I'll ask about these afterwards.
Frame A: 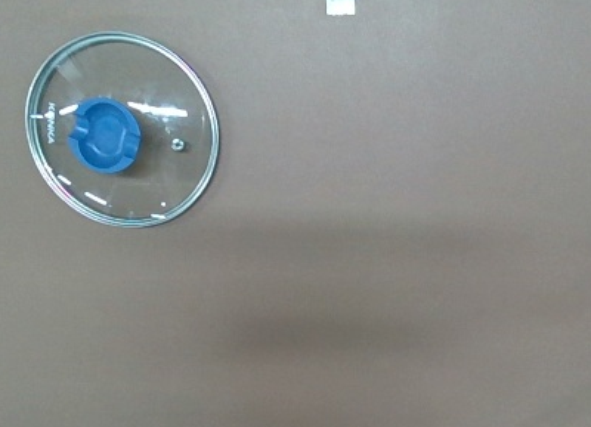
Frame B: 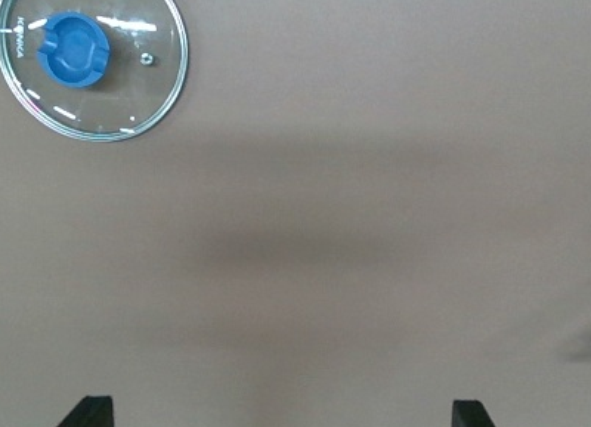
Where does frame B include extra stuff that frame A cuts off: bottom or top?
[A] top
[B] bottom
B
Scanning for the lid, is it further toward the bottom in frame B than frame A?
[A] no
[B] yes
A
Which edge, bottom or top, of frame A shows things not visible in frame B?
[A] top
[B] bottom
A
